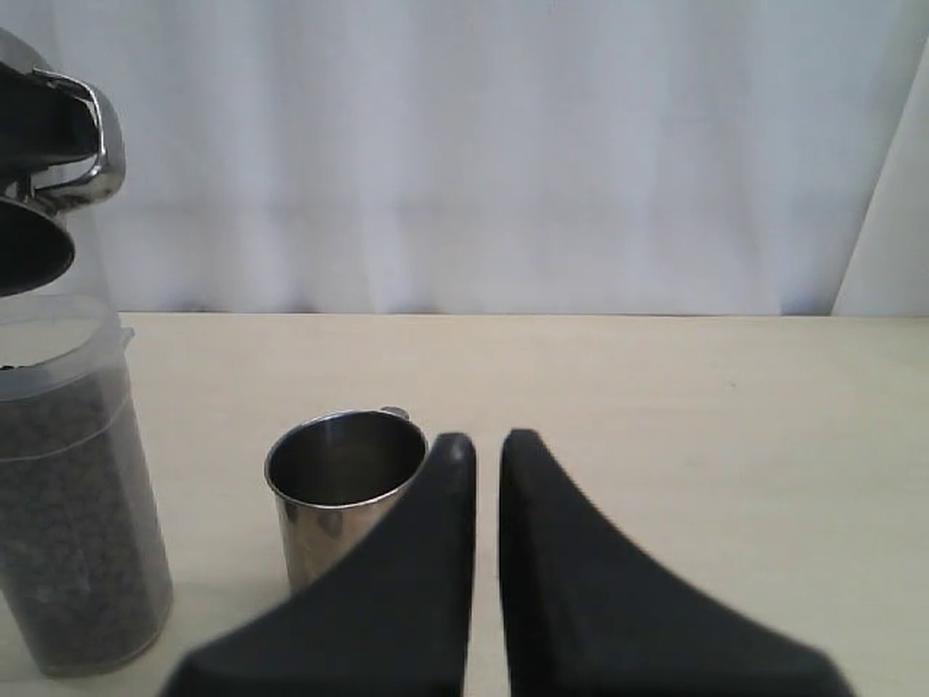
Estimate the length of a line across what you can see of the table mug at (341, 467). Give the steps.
Actual size ~ 8.6 cm
Opposite edges: (282, 527), (400, 409)
Size in pixels = sqrt((400 - 282)**2 + (527 - 409)**2) = 167 px
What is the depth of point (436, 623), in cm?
6.2
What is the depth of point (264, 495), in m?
0.487
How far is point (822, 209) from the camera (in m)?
0.707
